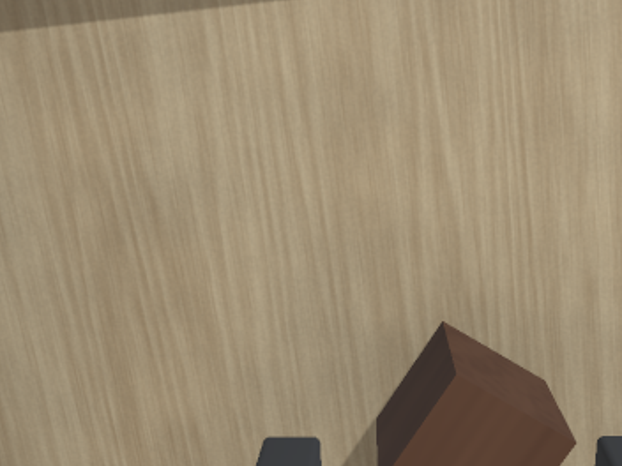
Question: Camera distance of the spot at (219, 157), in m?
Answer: 0.166 m

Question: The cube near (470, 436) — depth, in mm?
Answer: 148 mm

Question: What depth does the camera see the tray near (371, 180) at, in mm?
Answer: 165 mm

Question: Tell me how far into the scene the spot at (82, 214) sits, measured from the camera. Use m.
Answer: 0.171 m

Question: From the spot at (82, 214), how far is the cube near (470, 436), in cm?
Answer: 9.1 cm

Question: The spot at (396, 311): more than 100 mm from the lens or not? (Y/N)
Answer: Y

